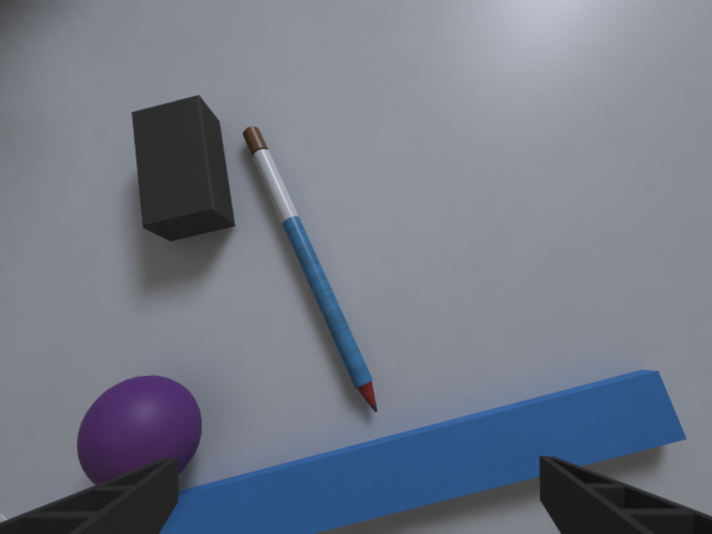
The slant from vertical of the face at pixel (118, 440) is 80°.
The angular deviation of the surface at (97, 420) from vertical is 65°.
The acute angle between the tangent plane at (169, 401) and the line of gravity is 25°.
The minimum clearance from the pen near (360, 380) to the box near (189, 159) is 1.1 cm.
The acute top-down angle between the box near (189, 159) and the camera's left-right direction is 78°.
